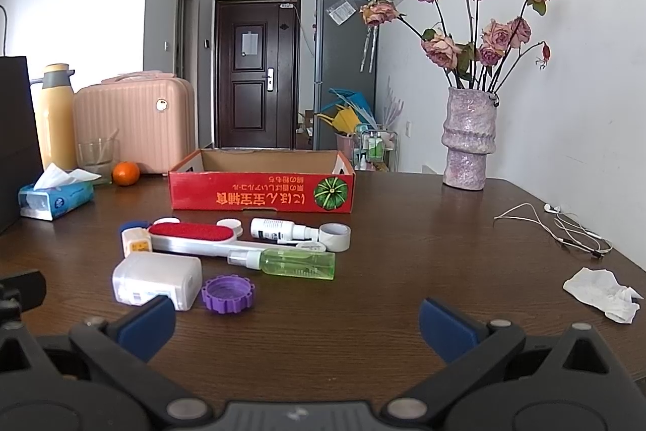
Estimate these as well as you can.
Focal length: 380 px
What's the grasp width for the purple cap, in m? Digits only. 0.057
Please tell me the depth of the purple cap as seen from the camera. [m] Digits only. 0.391
